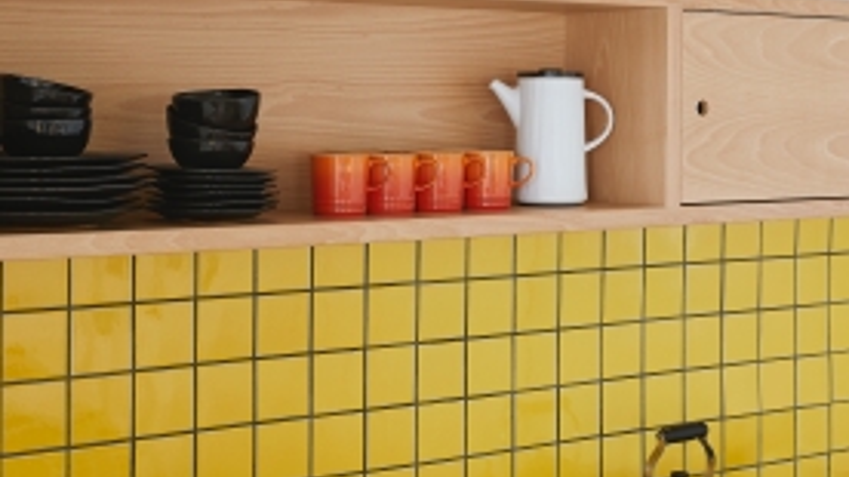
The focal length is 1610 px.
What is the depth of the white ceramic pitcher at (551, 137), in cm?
278.1
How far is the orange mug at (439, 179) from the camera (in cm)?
261.9
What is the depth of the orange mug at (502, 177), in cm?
268.6
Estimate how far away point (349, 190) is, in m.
2.531
